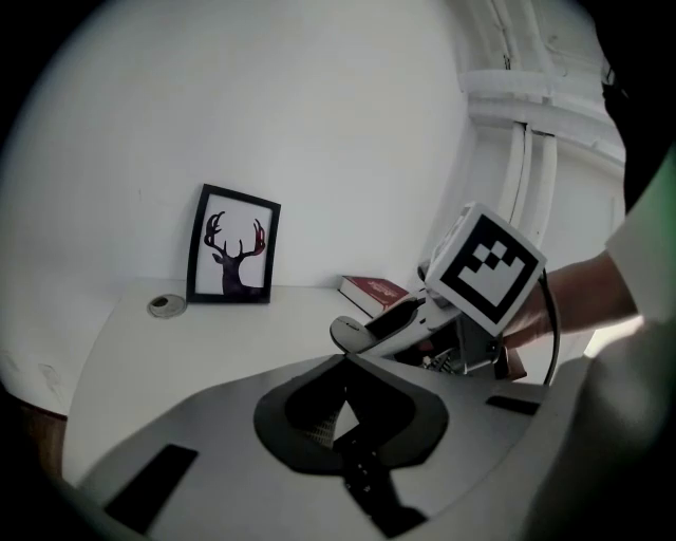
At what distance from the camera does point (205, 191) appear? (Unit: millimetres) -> 208 mm
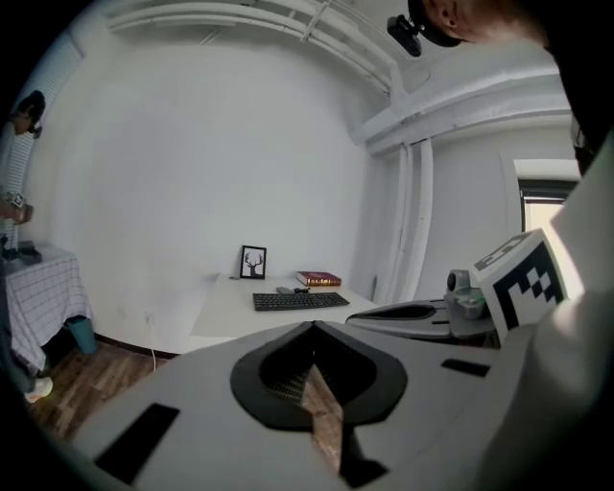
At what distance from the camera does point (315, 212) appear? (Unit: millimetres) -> 1034 mm
